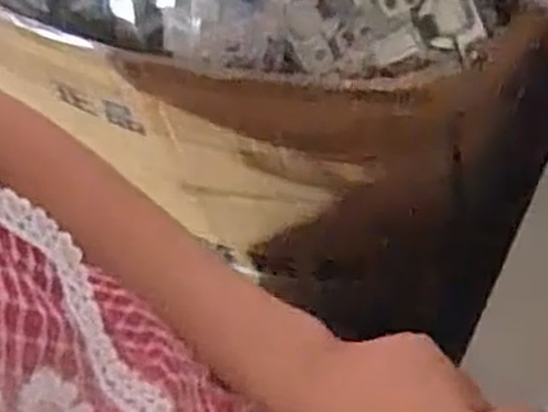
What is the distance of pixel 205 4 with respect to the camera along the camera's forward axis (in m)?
0.55

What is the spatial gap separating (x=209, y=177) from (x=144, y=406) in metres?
0.37

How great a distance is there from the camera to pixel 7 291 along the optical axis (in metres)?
0.26

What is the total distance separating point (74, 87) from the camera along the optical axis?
0.59 meters

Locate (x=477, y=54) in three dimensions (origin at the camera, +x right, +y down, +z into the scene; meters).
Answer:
(0.126, -0.094, 0.523)

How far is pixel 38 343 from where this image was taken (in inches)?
10.63

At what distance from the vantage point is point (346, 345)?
1.489 ft

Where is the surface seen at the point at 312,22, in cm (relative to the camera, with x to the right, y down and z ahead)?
(2.5, -11.1, 53.0)

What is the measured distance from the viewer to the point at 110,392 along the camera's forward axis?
0.29m

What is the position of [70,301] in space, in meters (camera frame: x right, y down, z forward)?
(-0.069, 0.033, 0.304)

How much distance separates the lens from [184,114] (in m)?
0.57

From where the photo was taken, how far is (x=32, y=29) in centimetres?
55.1

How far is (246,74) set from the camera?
0.52 m

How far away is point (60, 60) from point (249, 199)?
0.556 feet
